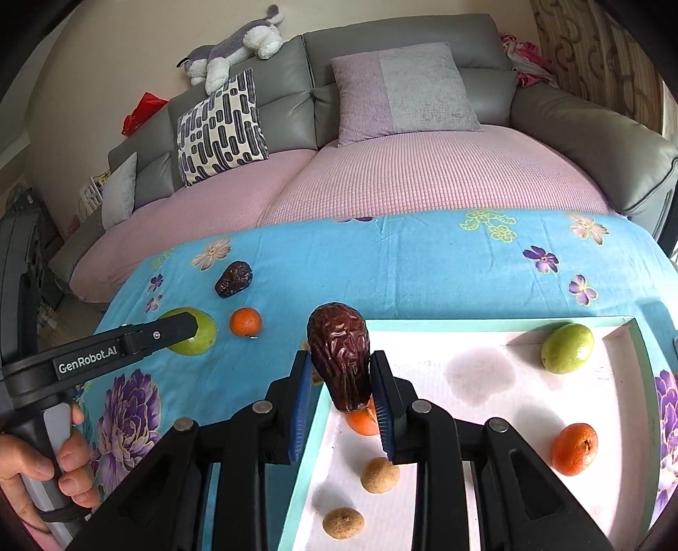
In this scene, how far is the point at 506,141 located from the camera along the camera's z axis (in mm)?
451

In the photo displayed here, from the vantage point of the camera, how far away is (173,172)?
3.365 feet

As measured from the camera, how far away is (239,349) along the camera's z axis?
26.4cm

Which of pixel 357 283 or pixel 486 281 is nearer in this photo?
pixel 486 281

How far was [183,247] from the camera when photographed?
1.516ft

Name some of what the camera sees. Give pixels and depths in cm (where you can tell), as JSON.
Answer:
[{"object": "white tray", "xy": [303, 474], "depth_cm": 14.0}, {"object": "dark wrinkled date", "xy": [341, 354], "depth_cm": 11.3}, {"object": "green fruit", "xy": [567, 348]}, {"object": "partly hidden orange", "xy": [360, 420], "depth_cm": 15.8}]

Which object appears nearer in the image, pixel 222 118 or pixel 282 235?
pixel 282 235

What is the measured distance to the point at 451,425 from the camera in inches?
2.62

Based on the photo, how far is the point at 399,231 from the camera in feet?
1.053

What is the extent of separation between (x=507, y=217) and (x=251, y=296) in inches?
14.07

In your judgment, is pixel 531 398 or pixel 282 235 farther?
pixel 282 235

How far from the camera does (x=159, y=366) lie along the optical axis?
273mm

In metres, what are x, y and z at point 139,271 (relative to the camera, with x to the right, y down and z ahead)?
(-0.454, -0.047, 0.467)

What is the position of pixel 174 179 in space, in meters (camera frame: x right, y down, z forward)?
(-0.833, -0.573, 1.045)

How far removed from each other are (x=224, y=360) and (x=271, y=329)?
2.53 inches

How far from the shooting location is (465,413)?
0.161 metres

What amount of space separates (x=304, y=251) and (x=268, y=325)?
0.116 metres

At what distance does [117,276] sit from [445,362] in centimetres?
103.9
